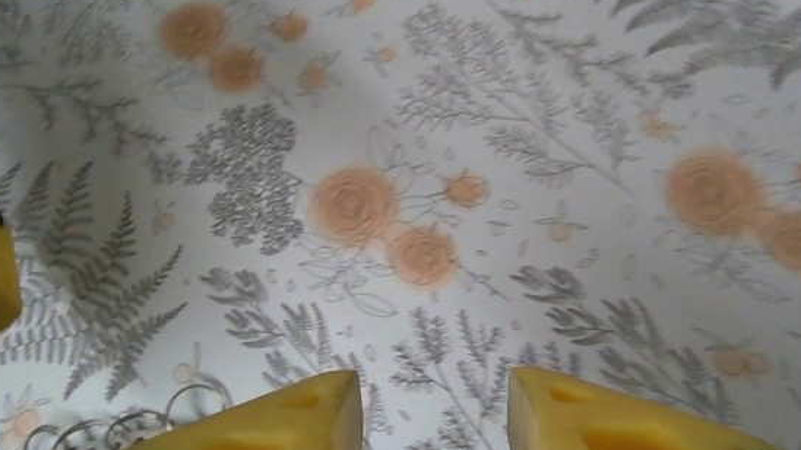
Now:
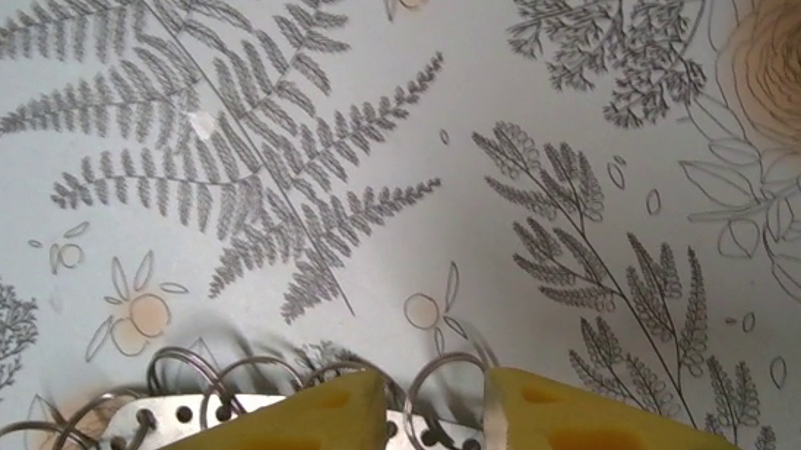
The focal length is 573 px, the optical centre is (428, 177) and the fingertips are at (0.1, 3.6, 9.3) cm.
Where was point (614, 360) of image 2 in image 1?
[287, 370]
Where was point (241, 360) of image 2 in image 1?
[79, 427]
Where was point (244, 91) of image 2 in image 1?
[84, 285]
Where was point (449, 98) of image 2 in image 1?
[187, 263]
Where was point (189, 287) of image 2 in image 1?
[51, 398]
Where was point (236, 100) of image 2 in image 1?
[80, 291]
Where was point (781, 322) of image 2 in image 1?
[364, 326]
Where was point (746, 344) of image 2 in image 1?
[350, 342]
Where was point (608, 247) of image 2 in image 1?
[273, 313]
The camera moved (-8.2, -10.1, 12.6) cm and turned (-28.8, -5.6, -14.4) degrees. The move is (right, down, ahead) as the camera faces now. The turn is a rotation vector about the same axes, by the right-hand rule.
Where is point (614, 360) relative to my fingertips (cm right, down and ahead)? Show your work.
Same point in image 1: (287, 370)
Lens distortion: small
Corrected for the turn = (287, 370) rotated by (28.8, 5.6, 14.4) degrees = (343, 44)
Shift in y = 44 − 360 = -316 px
Pixels from centre = 44 − 177 = -133 px
Depth = (focal length × move down − pixels from centre × move ahead) / shift = (573 × (-10.1) − (-133) × 12.6) / (-316) = (-5787.3 − (-1675.8)) / (-316) = -4111.5 / (-316) = 13.0 cm
Right of the camera = (x − centre x) × depth / focal length = (614 − 428) × 13.0 / 573 = 4.2 cm
Down from the camera = (y − centre y) × depth / focal length = (360 − 177) × 13.0 / 573 = 4.2 cm
Offset = (right, down, depth) − fingertips = (4.2, 4.2, 13.0) − (0.1, 3.6, 9.3) = (4.1, 0.6, 3.7) cm
Between the fingers? no
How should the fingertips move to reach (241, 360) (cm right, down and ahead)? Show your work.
Same point in image 1: (79, 427)
Lens distortion: small
Corrected for the turn = (79, 427) rotated by (28.8, 5.6, 14.4) degrees = (155, 45)
Shift in y = 45 − 360 = -315 px
Pixels from centre = 45 − 177 = -132 px
Depth = (focal length × move down − pixels from centre × move ahead) / shift = (573 × (-10.1) − (-132) × 12.6) / (-315) = (-5787.3 − (-1663.2)) / (-315) = -4124.1 / (-315) = 13.1 cm
Right of the camera = (x − centre x) × depth / focal length = (241 − 428) × 13.1 / 573 = -4.3 cm
Down from the camera = (y − centre y) × depth / focal length = (360 − 177) × 13.1 / 573 = 4.2 cm
Offset = (right, down, depth) − fingertips = (-4.3, 4.2, 13.1) − (0.1, 3.6, 9.3) = (-4.4, 0.6, 3.8) cm
Between the fingers? no
